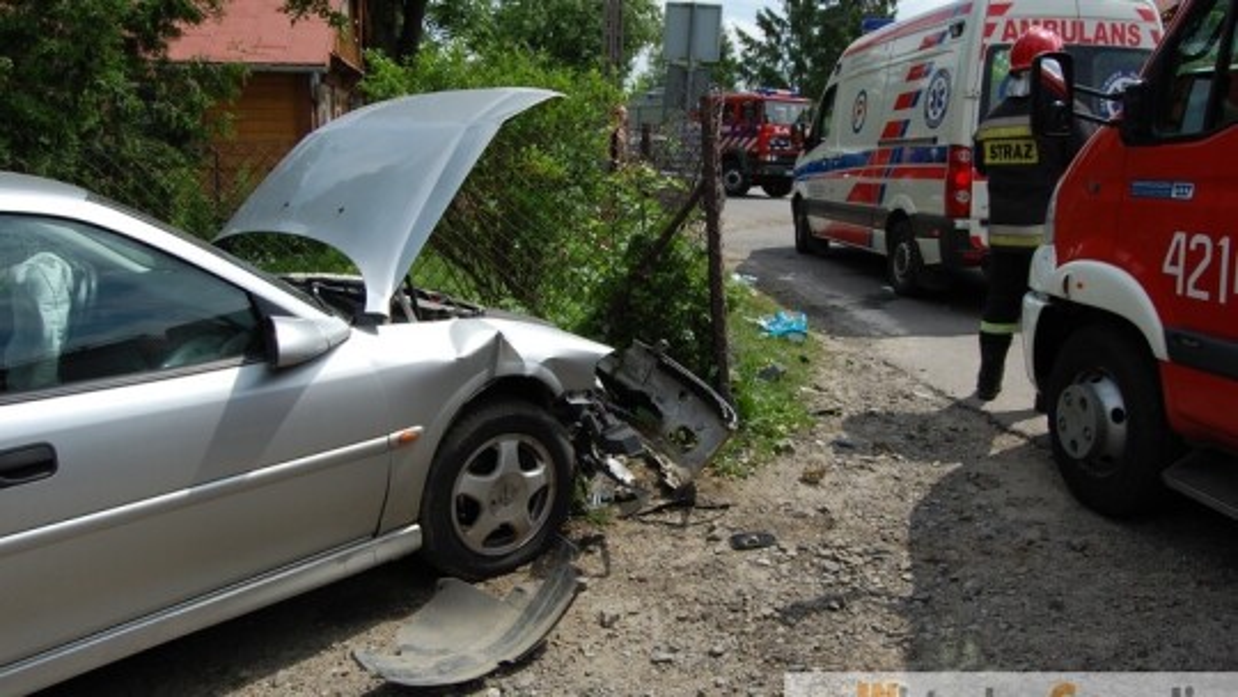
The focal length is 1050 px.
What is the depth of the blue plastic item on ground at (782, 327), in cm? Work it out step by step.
Endpoints: (755, 321), (809, 330)
Physical size: about 40.5 cm
Apparent size = sqrt((809 - 755)^2 + (330 - 321)^2) = 55 px
Distance = focal length * physical size / apparent size = 1050 * 40.5 / 55 = 773.2 cm
